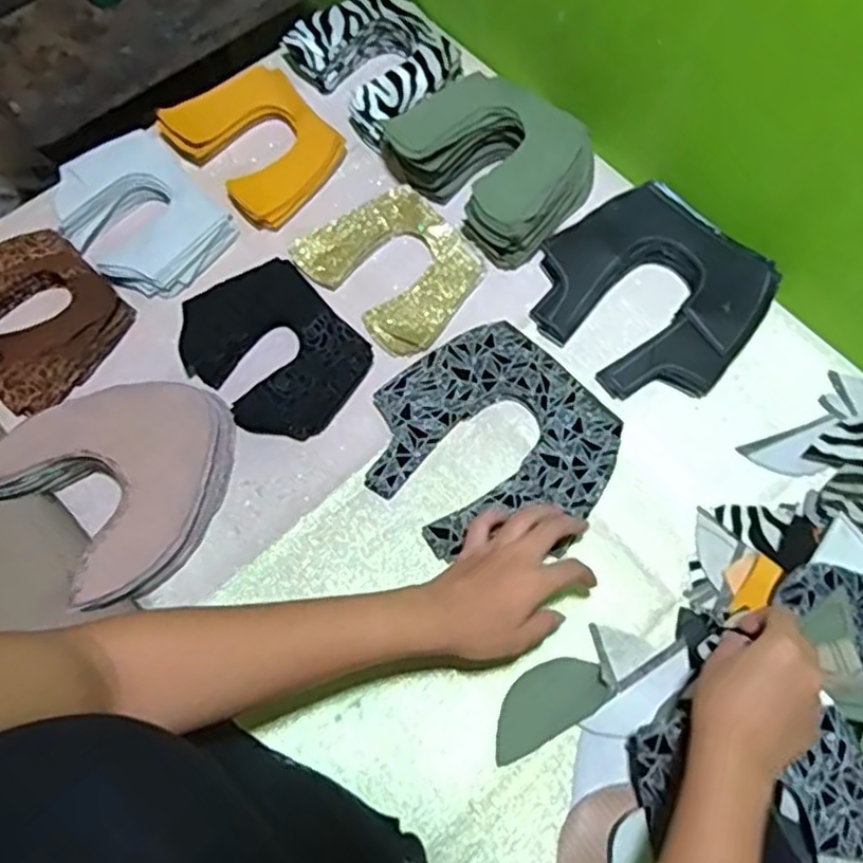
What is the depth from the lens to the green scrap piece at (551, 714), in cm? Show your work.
Opposite edges: (495, 756), (608, 684)
Real size across the view ≈ 10.0 cm
Size in the image = √((608 - 495)² + (756 - 684)²) = 134 px
Focal length ≈ 740 px
Depth = focal length × real size / size in the image = 740 × 10.0 / 134 = 55.2 cm
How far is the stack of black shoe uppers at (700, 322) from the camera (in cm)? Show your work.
Opposite edges: (554, 235), (734, 360)
Real size across the view ≈ 20.0 cm
Size in the image = √((734 - 554)² + (360 - 235)²) = 219 px
Depth = focal length × real size / size in the image = 740 × 20.0 / 219 = 67.6 cm
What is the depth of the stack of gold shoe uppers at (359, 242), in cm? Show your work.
Opposite edges: (308, 232), (428, 348)
Real size across the view ≈ 15.6 cm
Size in the image = √((428 - 308)² + (348 - 232)²) = 167 px
Depth = focal length × real size / size in the image = 740 × 15.6 / 167 = 69.1 cm
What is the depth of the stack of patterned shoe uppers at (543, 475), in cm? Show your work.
Opposite edges: (426, 354), (588, 517)
Real size across the view ≈ 19.4 cm
Size in the image = √((588 - 426)² + (517 - 354)²) = 230 px
Depth = focal length × real size / size in the image = 740 × 19.4 / 230 = 62.4 cm
